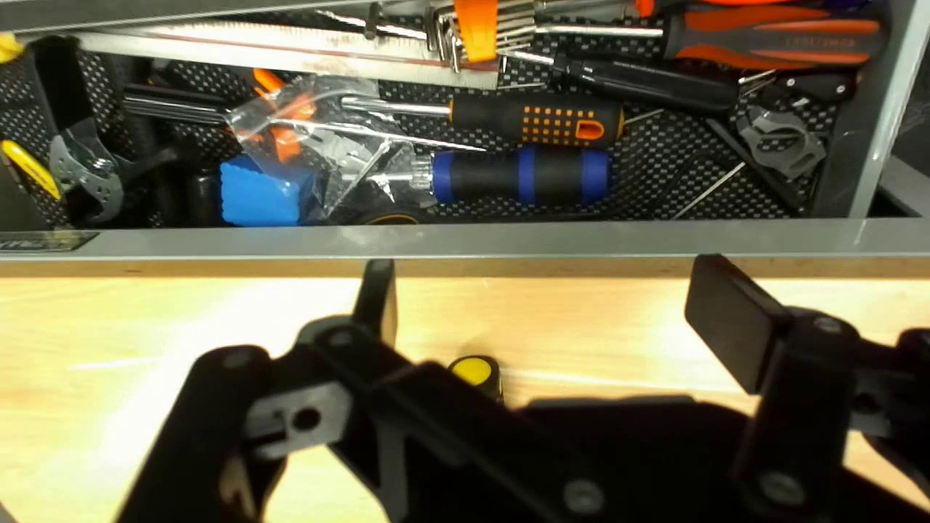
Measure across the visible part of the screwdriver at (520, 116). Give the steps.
Physical size ≈ 20.3 cm
Edges: (341, 104), (622, 124)
Size in pixels = √((622 − 341)² + (124 − 104)²) = 282 px
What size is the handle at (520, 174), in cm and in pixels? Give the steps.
Physical size ≈ 13.0 cm
Edges: (432, 172), (608, 177)
Size in pixels = √((608 − 432)² + (177 − 172)²) = 176 px
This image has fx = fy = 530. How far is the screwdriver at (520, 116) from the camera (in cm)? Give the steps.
Distance = focal length × physical size / size in pixels = 530 × 20.3 / 282 = 38.2 cm
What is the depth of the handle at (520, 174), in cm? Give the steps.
Distance = focal length × physical size / size in pixels = 530 × 13.0 / 176 = 39.1 cm
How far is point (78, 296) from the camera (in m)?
0.36
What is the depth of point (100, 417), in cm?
41.9
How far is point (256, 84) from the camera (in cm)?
39.0
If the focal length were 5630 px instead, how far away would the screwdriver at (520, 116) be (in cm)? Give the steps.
Distance = focal length × physical size / size in pixels = 5630 × 20.3 / 282 = 405.3 cm
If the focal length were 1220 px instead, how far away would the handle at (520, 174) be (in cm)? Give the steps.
Distance = focal length × physical size / size in pixels = 1220 × 13.0 / 176 = 90.1 cm
